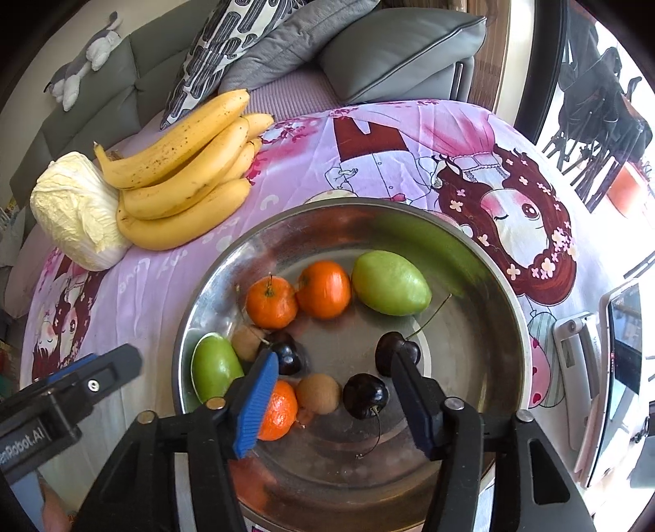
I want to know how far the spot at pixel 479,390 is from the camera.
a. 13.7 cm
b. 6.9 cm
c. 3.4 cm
a
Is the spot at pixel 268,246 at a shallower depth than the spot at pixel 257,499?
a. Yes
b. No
b
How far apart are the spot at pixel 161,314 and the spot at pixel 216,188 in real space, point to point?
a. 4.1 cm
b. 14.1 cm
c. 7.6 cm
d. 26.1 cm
b
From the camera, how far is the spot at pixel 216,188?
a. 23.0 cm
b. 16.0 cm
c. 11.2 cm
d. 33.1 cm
a
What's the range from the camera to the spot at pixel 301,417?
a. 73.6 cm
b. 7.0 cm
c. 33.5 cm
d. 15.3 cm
d
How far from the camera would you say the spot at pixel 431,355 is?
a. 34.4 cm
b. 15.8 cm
b
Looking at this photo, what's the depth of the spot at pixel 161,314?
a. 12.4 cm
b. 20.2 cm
b
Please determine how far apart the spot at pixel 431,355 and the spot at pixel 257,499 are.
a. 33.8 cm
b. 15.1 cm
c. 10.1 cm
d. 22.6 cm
b
